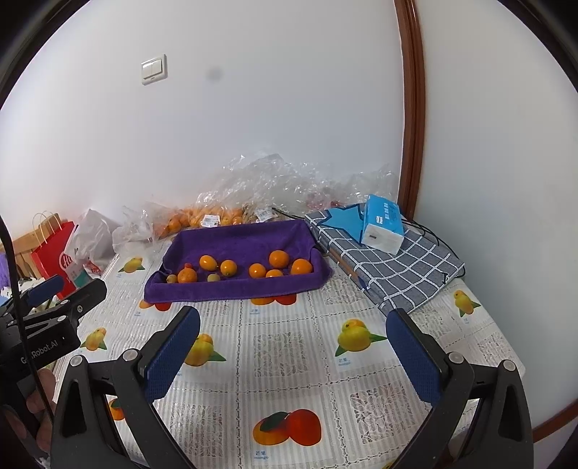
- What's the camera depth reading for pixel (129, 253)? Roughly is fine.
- approx. 52 centimeters
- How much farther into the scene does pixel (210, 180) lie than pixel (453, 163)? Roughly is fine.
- approx. 15 centimeters
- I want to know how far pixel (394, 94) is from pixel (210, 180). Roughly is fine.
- approx. 66 centimeters
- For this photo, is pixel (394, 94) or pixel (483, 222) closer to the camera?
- pixel (483, 222)
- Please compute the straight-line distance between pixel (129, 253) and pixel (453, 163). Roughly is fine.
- approx. 97 centimeters
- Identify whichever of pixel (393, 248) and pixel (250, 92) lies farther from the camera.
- pixel (250, 92)
